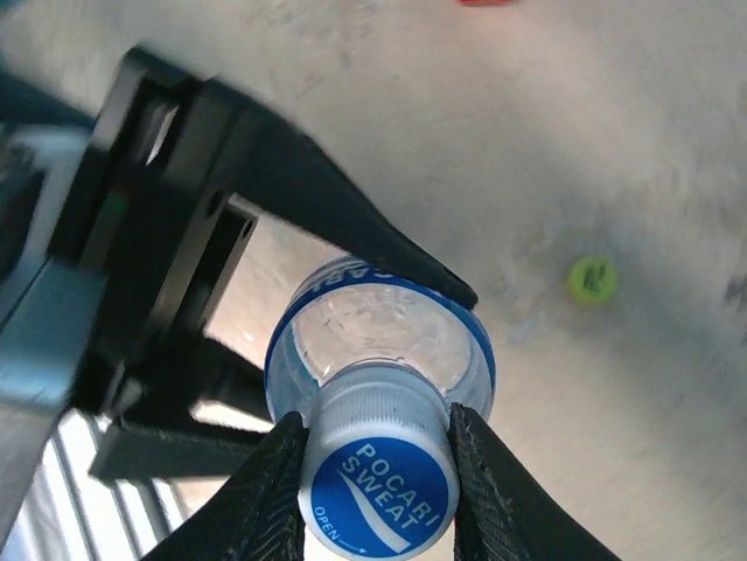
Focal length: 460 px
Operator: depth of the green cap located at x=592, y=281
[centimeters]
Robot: 30.0
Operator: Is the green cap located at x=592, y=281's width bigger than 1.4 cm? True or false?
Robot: true
